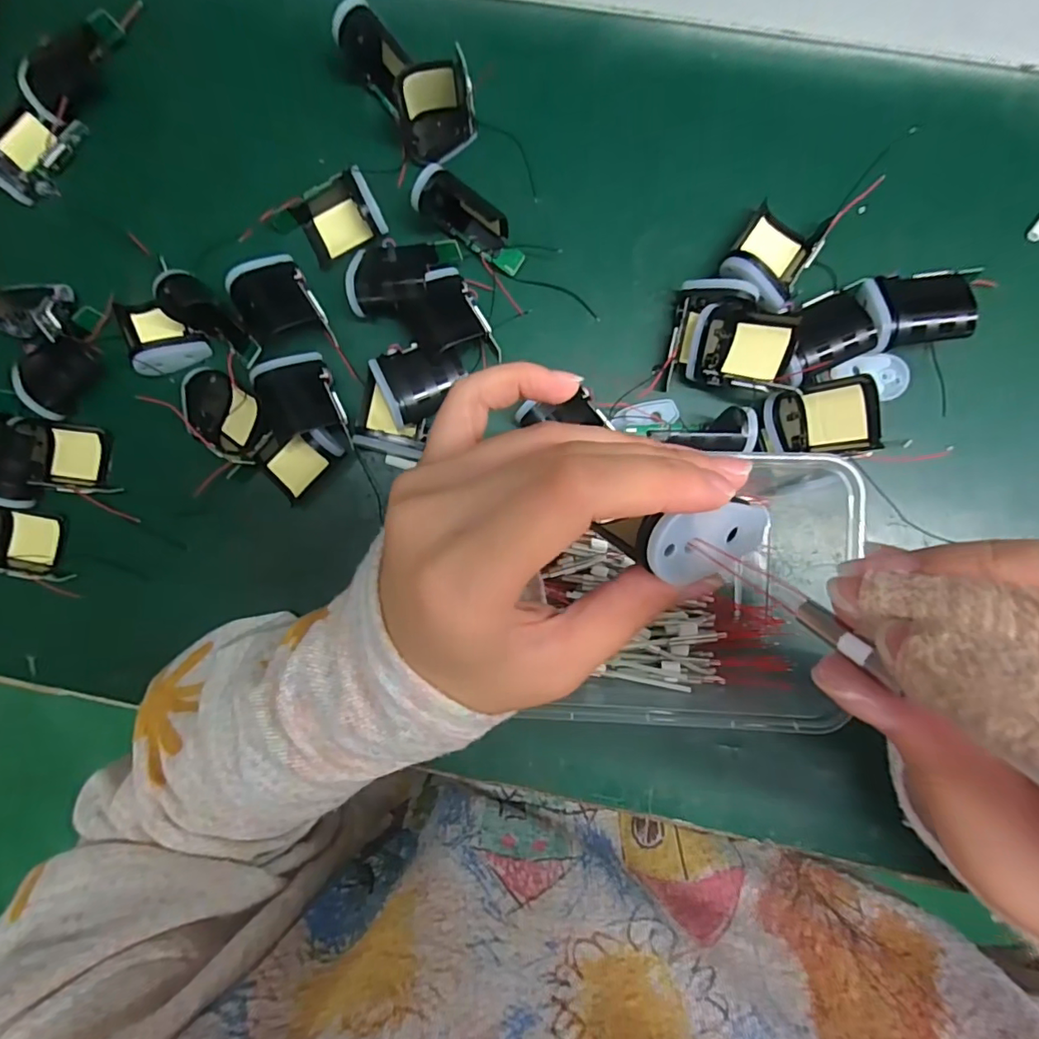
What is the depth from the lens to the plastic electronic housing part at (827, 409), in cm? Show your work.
Edge pixels: (760, 422), (880, 412)
Actual size parallel to the image plane ~ 5.5 cm
Size in the image = sqrt((880 - 760)**2 + (422 - 412)**2) = 120 px
Focal length ~ 540 px
Depth = focal length * actual size / size in the image = 540 * 5.5 / 120 = 24.8 cm
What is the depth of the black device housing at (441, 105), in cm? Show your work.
Edge pixels: (430, 62), (444, 162)
Actual size parallel to the image plane ~ 4.9 cm
Size in the image = sqrt((444 - 430)**2 + (162 - 62)**2) = 101 px
Depth = focal length * actual size / size in the image = 540 * 4.9 / 101 = 26.2 cm
